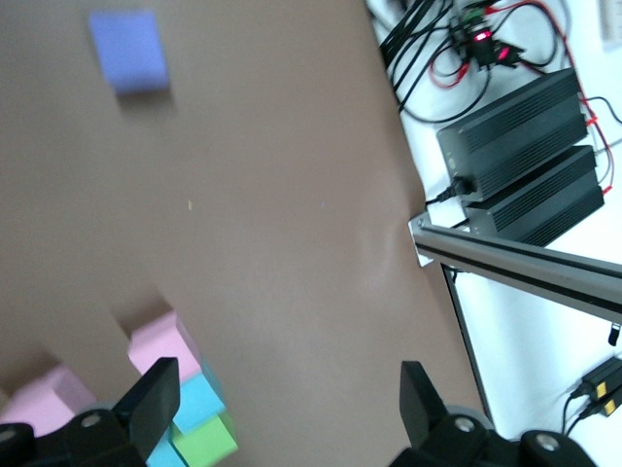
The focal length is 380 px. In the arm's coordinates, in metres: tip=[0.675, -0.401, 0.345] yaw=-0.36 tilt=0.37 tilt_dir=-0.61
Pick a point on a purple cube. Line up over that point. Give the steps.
Purple cube: pixel (128, 48)
Where the gripper would land: (210, 243)
Error right in the image ≈ -0.071 m
Error up in the image ≈ 0.214 m
Image right, in the arm's axes = (cos(yaw), sin(yaw)) = (cos(-0.36), sin(-0.36)) = (0.936, -0.352)
Image up, in the arm's axes = (-sin(yaw), cos(yaw)) = (0.352, 0.936)
Move = error right × image right + error up × image up = -0.071 × (0.936, -0.352) + 0.214 × (0.352, 0.936) = (0.009, 0.225) m
Goal = tip + move = (0.675, -0.401) + (0.009, 0.225) = (0.684, -0.176) m
Distance to move = √(0.009² + 0.225²) = 0.225 m
Lined up before the move (within 0.02 m)? 0.225 ≥ 0.02, so no
